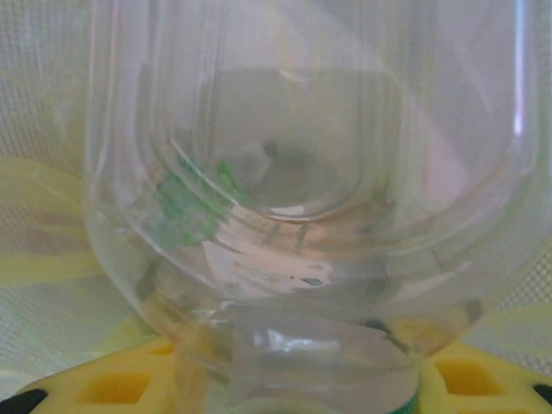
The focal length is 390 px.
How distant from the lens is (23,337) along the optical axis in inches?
7.23

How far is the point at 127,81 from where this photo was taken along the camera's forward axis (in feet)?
0.68

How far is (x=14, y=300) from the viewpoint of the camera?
0.611 feet

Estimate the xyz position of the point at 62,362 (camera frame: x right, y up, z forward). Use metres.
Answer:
(-0.106, -0.077, 0.194)

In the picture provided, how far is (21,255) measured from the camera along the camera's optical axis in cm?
19.4

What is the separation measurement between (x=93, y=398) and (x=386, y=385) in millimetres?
52

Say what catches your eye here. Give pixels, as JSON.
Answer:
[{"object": "clear bottle", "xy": [312, 157]}]

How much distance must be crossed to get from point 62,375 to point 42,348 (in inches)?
5.86

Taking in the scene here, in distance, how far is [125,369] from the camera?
70mm

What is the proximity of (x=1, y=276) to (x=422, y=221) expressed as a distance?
0.21 metres

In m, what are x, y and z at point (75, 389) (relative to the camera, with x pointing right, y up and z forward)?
(-0.033, -0.030, 0.064)

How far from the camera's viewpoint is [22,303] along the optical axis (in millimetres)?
189

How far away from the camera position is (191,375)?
0.08 meters

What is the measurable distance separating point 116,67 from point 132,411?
0.19 m

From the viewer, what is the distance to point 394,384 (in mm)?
70
